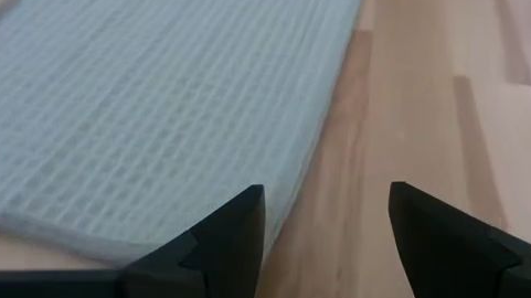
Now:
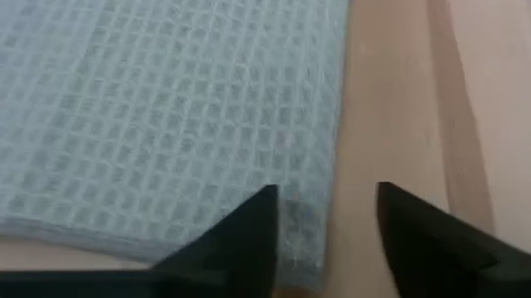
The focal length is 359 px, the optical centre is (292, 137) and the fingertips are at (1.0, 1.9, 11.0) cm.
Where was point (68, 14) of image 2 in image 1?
[105, 62]
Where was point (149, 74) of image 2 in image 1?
[159, 113]
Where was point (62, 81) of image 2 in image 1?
[84, 110]
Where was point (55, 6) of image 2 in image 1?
[96, 55]
